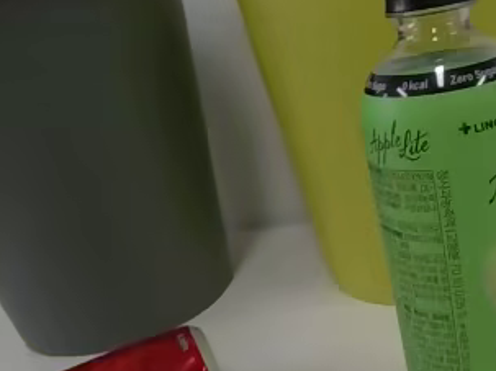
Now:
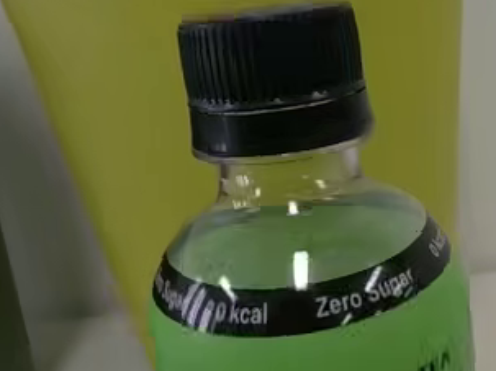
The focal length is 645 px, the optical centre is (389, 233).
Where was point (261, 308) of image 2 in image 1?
[424, 81]
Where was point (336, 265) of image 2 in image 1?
[459, 61]
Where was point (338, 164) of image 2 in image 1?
[457, 15]
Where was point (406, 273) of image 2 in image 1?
[495, 67]
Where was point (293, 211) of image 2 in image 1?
[438, 39]
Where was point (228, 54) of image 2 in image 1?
out of view
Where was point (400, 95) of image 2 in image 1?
out of view
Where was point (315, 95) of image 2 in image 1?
out of view
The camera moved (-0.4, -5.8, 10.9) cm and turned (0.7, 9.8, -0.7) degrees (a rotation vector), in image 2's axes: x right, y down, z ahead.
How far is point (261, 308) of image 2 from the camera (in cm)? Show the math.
Same point in image 1: (424, 81)
Lens distortion: small
With the camera's turn undone = (424, 81) rotated by (-0.7, -9.8, 0.7) degrees = (315, 88)
Shift in y = 88 - 308 = -220 px
Pixels from centre = 88 - 233 = -145 px
Depth = (focal length * move down - pixels from centre * move ahead) / shift = (645 * (-5.8) - (-145) * 10.9) / (-220) = (-3741 - (-1580.5)) / (-220) = -2160.5 / (-220) = 9.8 cm
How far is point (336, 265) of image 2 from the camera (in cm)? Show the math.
Same point in image 1: (459, 61)
Lens distortion: small
With the camera's turn undone = (459, 61) rotated by (-0.7, -9.8, 0.7) degrees = (350, 70)
Shift in y = 70 - 265 = -195 px
Pixels from centre = 70 - 233 = -163 px
Depth = (focal length * move down - pixels from centre * move ahead) / shift = (645 * (-5.8) - (-163) * 10.9) / (-195) = (-3741 - (-1776.7)) / (-195) = -1964.3 / (-195) = 10.1 cm
